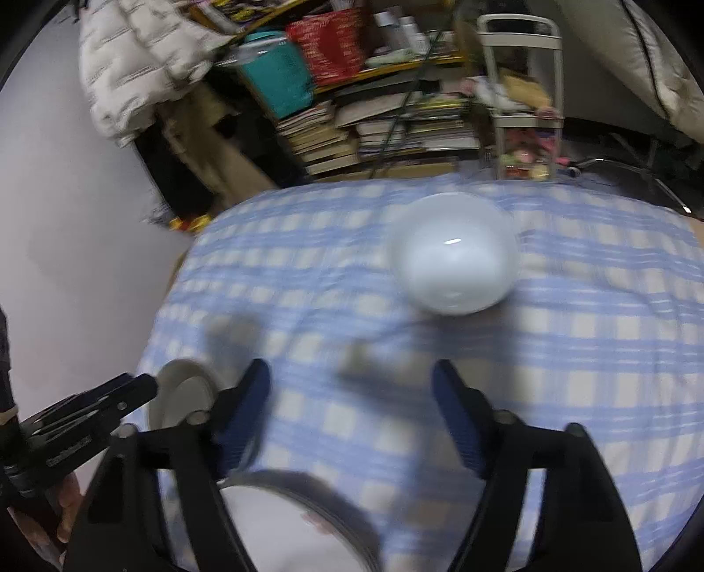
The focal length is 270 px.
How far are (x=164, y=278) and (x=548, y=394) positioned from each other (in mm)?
1353

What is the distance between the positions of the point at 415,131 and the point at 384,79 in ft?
0.72

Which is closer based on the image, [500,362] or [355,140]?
[500,362]

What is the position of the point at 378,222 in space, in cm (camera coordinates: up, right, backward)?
(7.8, 3.0, -29.6)

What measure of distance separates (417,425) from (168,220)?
1.15 m

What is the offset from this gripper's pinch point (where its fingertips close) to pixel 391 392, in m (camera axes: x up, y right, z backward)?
(-0.045, 0.031, -0.079)

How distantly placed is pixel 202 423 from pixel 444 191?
1.041ft

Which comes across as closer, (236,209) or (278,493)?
(278,493)

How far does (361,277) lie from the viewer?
26.9 cm

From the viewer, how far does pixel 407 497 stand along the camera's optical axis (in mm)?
162

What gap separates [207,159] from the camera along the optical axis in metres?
0.84

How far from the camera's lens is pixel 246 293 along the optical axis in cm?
33.2

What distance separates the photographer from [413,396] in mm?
200

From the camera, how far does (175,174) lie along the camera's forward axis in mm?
778

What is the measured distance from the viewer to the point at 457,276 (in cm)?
23.6

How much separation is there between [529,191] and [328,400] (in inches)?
12.09

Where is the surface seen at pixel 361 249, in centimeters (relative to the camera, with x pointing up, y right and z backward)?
(4.5, 1.0, -28.7)

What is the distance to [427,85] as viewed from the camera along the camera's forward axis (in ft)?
2.20

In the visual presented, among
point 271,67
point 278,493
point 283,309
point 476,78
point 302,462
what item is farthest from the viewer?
point 271,67

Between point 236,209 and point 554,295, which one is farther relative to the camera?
point 236,209

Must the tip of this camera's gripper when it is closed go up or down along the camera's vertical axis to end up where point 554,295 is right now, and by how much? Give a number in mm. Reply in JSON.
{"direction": "up", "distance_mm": 34}

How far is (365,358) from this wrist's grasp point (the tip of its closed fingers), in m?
0.10

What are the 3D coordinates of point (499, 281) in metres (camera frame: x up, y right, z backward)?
(0.009, 0.123, -0.202)

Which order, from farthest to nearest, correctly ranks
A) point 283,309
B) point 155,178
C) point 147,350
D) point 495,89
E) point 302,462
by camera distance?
point 155,178 > point 495,89 > point 147,350 > point 283,309 > point 302,462

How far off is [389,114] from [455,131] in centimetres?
23.5

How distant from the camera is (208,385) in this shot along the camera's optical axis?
0.718 ft

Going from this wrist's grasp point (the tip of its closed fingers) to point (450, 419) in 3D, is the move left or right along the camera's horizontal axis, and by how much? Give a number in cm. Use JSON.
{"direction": "right", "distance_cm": 3.6}
